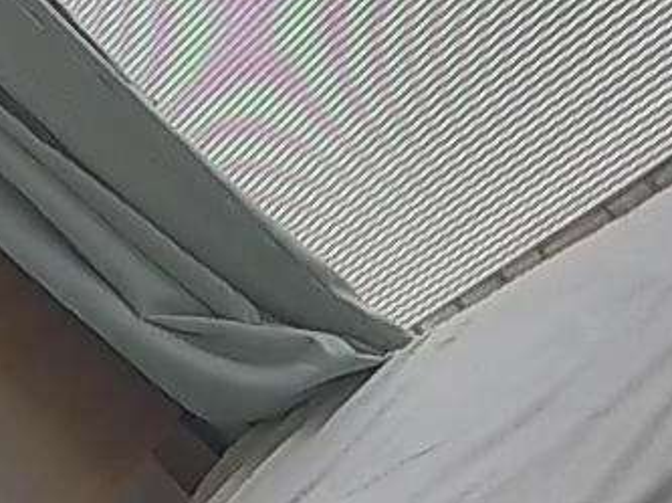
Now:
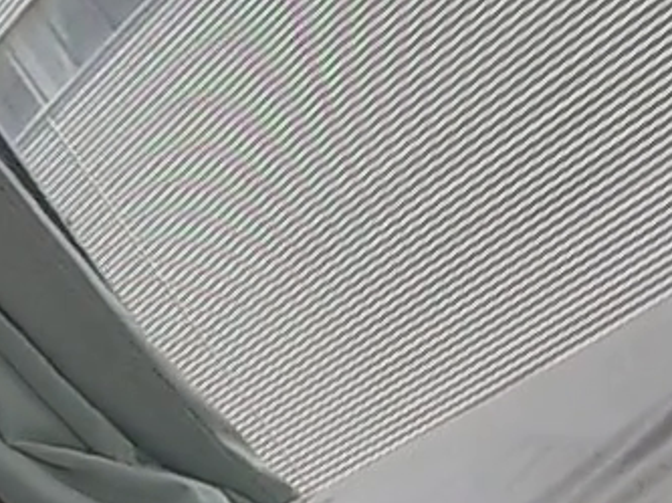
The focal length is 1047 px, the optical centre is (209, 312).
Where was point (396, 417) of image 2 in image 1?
[493, 256]
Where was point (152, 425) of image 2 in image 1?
[269, 284]
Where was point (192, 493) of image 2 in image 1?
[317, 344]
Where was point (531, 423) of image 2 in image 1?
[644, 263]
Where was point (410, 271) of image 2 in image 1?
[500, 126]
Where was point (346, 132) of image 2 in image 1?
[432, 5]
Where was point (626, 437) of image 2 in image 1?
out of view
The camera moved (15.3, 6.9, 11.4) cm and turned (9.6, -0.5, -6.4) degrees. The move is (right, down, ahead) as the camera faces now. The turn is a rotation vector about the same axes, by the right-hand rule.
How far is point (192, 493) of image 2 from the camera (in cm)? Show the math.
Same point in image 1: (317, 344)
Lens distortion: small
With the camera's turn undone = (317, 344) rotated by (-9.6, 0.5, 6.4) degrees = (314, 535)
Disparity in x = 314 - 192 = 122 px
Pixels from centre = 314 - 209 = 105 px
Depth = (focal length * move right - pixels from centre * move ahead) / disparity = (1047 * 15.3 - 105 * 11.4) / 122 = (16019.1 - 1197) / 122 = 14822.1 / 122 = 121.5 cm
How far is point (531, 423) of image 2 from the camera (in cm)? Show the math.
Same point in image 1: (644, 263)
Lens distortion: too large to triangulate
Depth by eye: about 81.1 cm
